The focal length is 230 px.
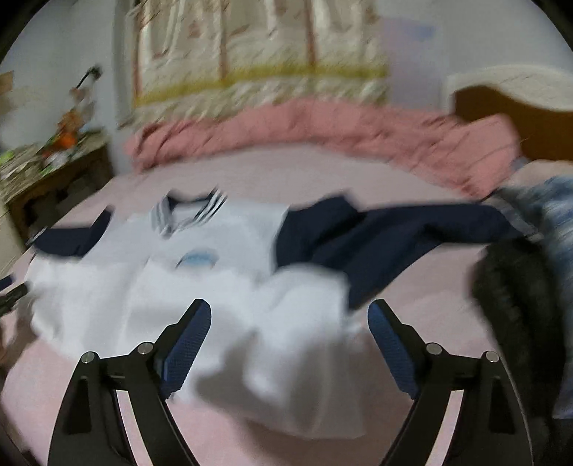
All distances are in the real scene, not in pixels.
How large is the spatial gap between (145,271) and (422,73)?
5.282ft

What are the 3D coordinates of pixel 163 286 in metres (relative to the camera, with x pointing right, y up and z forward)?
(-0.144, -0.061, 0.233)

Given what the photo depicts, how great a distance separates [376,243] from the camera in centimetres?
29.2

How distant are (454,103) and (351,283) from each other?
1420mm

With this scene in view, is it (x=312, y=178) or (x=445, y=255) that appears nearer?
(x=445, y=255)

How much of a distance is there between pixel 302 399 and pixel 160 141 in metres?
1.13

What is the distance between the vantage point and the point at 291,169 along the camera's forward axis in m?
0.65

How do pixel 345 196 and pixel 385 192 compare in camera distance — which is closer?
pixel 345 196

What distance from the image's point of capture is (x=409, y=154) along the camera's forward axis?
60.7cm

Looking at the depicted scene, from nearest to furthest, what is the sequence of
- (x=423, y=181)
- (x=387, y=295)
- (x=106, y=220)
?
(x=387, y=295)
(x=106, y=220)
(x=423, y=181)

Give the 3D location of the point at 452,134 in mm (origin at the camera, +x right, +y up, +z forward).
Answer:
(505, 306, 507)

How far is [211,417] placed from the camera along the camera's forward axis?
0.416 ft

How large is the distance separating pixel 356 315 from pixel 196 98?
4.492ft

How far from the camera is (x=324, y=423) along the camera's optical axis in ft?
0.39

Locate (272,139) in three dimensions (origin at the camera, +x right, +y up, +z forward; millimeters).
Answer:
(-59, 404, 923)

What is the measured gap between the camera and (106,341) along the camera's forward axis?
0.590ft

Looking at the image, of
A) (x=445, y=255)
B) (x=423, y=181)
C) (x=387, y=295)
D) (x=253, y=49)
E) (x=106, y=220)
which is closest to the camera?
(x=387, y=295)

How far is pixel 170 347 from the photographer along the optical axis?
70mm

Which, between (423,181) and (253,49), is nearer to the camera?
(423,181)

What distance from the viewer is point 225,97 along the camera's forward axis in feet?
3.54

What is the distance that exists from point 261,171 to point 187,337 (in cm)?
61.6

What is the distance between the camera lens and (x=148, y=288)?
23.2 centimetres

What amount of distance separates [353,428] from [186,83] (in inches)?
58.88
